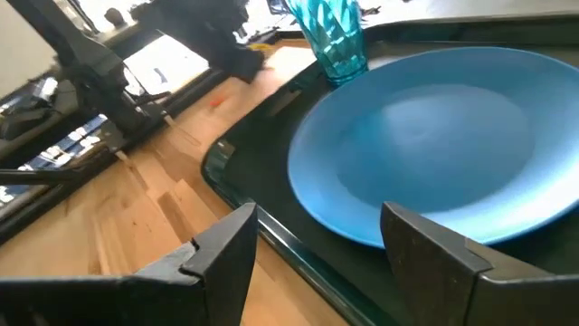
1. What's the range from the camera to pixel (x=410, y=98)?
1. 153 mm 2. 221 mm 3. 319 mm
3
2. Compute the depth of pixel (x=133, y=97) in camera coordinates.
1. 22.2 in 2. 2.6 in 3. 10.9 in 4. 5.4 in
1
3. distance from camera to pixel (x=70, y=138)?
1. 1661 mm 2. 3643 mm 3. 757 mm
3
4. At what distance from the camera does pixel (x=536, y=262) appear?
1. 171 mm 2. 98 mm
1
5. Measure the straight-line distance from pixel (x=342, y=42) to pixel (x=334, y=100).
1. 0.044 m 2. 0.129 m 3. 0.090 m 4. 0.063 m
3
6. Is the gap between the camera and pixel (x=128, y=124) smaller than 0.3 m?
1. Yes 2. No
2
